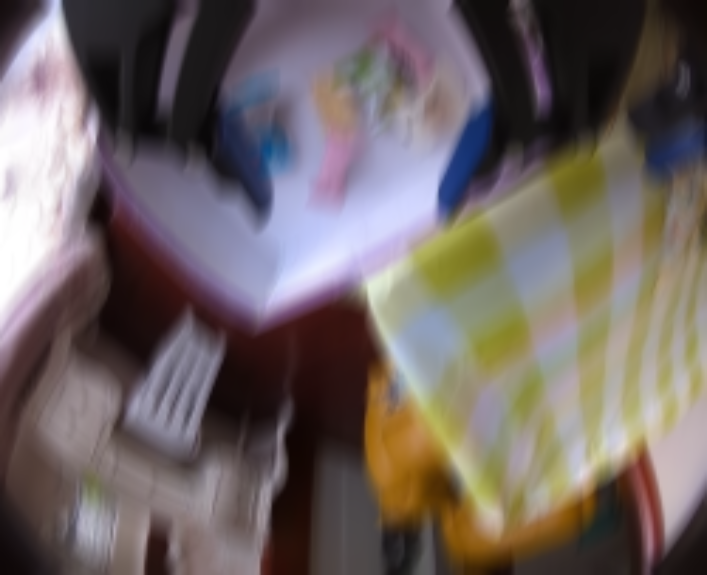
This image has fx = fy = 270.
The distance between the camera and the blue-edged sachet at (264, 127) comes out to 21.2 cm.
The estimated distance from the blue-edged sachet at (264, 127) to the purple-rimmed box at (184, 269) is 14.6 cm.
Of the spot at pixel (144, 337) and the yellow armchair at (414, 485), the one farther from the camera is the spot at pixel (144, 337).
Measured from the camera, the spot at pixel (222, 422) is 139.4 cm away.
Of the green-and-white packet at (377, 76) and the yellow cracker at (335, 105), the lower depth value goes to the green-and-white packet.
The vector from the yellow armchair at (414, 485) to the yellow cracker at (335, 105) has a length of 113.8 cm.
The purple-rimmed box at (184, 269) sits 20.1 cm from the camera.
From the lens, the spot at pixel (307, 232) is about 30.6 cm away.
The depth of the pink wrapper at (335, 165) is 23.4 cm.
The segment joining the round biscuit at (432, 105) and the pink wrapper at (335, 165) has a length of 10.9 cm.
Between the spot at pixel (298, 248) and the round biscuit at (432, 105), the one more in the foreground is the round biscuit at (432, 105).
